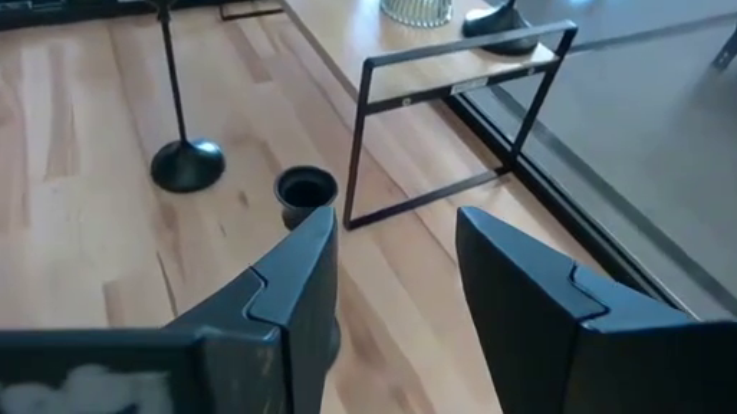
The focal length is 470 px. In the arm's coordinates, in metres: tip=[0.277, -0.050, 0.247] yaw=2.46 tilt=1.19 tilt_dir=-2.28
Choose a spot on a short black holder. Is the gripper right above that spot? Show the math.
Short black holder: pixel (305, 190)
Where the gripper would land: below the picture
Error right in the picture ≈ -0.034 m
Error up in the picture ≈ 0.102 m
Picture right, in the arm's axes = (cos(yaw), sin(yaw)) = (cos(2.46), sin(2.46)) = (-0.777, 0.630)
Picture up, in the arm's axes = (-sin(yaw), cos(yaw)) = (-0.630, -0.777)
Move = error right · picture right + error up · picture up = -0.034 · (-0.777, 0.630) + 0.102 · (-0.630, -0.777) = (-0.038, -0.101) m
Target = tip + move = (0.277, -0.050) + (-0.038, -0.101) = (0.239, -0.151) m
Distance to move = √((-0.038)² + (-0.101)²) = 0.108 m
Lined up (within 0.02 m)? 0.108 ≥ 0.02, so no
